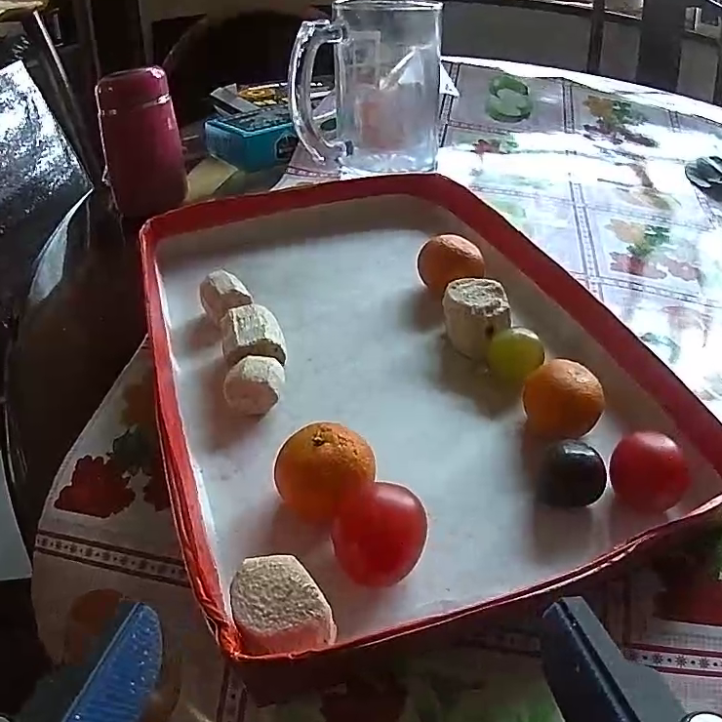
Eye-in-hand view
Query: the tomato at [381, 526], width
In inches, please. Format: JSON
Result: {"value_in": 1.2}
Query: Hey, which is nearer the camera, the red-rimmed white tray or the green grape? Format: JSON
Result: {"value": "green grape"}
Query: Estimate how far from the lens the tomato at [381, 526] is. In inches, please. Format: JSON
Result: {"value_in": 7.4}
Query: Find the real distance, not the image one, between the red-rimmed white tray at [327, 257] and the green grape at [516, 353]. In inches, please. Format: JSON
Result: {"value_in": 5.9}
